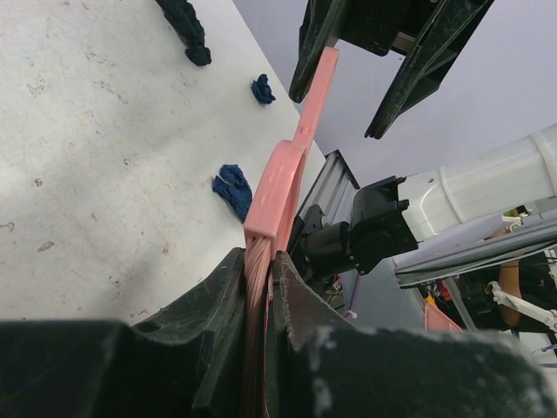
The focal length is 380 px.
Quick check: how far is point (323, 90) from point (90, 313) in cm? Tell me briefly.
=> It's about 20.4 centimeters.
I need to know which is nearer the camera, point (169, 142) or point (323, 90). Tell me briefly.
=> Point (323, 90) is nearer.
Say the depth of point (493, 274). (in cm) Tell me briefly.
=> Around 137.9 centimeters.
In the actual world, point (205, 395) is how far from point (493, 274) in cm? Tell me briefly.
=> Approximately 155.4 centimeters.
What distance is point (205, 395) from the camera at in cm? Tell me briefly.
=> That's 6.2 centimeters.
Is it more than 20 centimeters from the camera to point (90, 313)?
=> Yes
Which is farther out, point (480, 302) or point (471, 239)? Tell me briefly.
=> Point (480, 302), I'd say.
